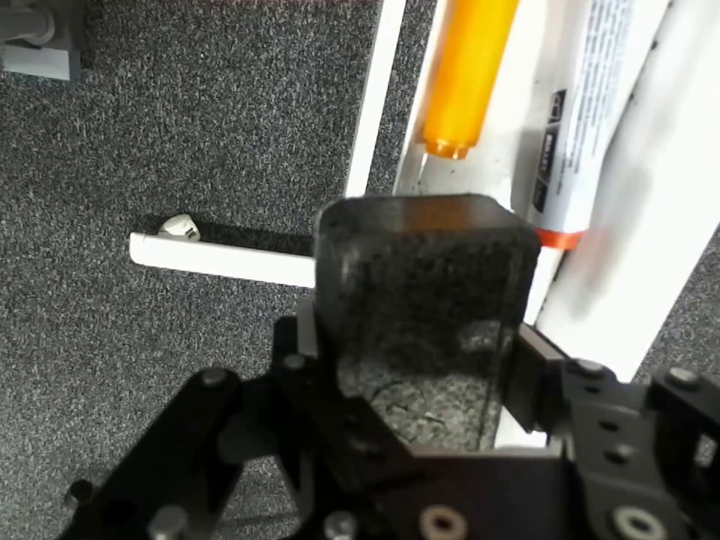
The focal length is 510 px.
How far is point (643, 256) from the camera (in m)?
0.159
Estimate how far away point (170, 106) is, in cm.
91.8
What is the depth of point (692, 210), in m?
0.150
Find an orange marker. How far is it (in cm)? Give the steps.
Location: (477, 64)
Opposite edges: (437, 67), (493, 82)
Size in the image = √((493 − 437)² + (82 − 67)²) = 58 px
Real size ≈ 1.6 cm
Depth = focal length × real size / size in the image = 510 × 1.6 / 58 = 14.1 cm
